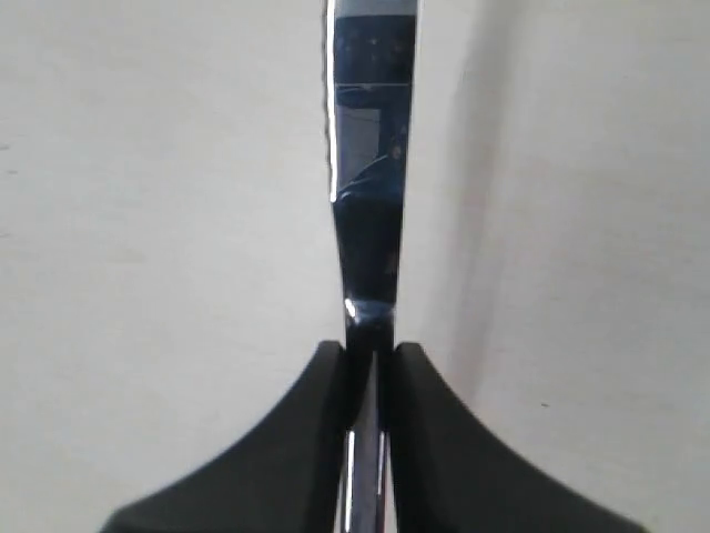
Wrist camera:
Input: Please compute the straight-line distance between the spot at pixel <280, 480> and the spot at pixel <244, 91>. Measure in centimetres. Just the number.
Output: 16.2
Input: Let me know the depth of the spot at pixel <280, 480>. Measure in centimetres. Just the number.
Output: 6.5
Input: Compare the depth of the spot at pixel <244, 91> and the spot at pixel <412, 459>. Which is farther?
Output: spot at pixel <244, 91>
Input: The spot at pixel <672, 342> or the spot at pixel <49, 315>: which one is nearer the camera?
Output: spot at pixel <672, 342>
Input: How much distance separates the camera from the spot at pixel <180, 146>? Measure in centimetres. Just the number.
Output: 20.8
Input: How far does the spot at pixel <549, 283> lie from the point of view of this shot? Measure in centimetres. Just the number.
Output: 18.7
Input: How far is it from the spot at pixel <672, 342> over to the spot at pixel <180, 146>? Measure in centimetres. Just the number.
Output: 18.6
